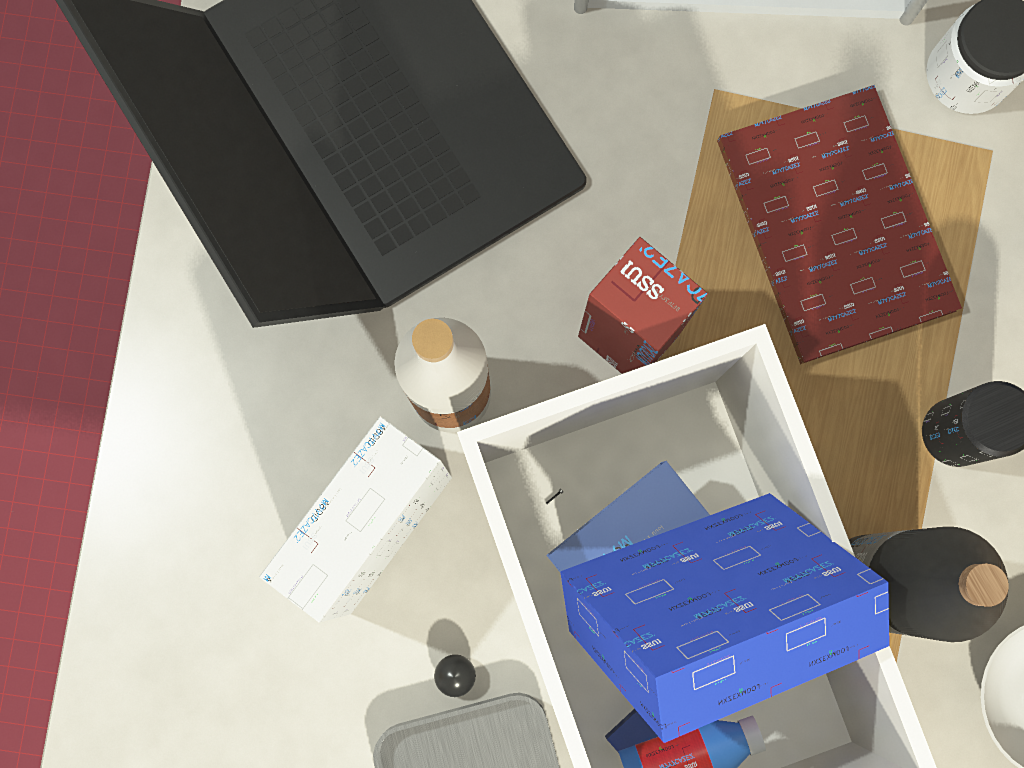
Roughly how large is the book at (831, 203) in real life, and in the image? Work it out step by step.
Real size ≈ 23.6 cm
Edges: (796, 110), (881, 336)
Size in pixels = √((881 − 796)² + (336 − 110)²) = 241 px
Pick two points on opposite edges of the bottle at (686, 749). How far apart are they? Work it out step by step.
Real size ≈ 11.6 cm
Edges: (621, 758), (762, 739)
Size in pixels = √((762 − 621)² + (758 − 739)²) = 142 px
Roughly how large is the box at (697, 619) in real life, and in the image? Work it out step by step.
Real size ≈ 21.0 cm
Edges: (597, 663), (850, 555)
Size in pixels = √((850 − 597)² + (663 − 555)²) = 275 px
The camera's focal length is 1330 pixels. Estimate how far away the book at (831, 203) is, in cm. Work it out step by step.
Depth = focal length × real size / size in pixels = 1330 × 23.6 / 241 = 130.2 cm
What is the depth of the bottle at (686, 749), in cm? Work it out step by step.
Depth = focal length × real size / size in pixels = 1330 × 11.6 / 142 = 108.6 cm
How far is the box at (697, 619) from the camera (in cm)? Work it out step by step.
Depth = focal length × real size / size in pixels = 1330 × 21.0 / 275 = 101.6 cm
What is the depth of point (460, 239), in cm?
128.1
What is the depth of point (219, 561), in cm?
125.0
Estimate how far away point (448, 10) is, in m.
1.313
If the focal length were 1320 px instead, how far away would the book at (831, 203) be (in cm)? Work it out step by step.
Depth = focal length × real size / size in pixels = 1320 × 23.6 / 241 = 129.3 cm
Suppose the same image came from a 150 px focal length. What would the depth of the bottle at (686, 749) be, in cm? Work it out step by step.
Depth = focal length × real size / size in pixels = 150 × 11.6 / 142 = 12.3 cm
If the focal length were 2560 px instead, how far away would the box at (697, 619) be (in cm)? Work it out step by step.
Depth = focal length × real size / size in pixels = 2560 × 21.0 / 275 = 195.5 cm
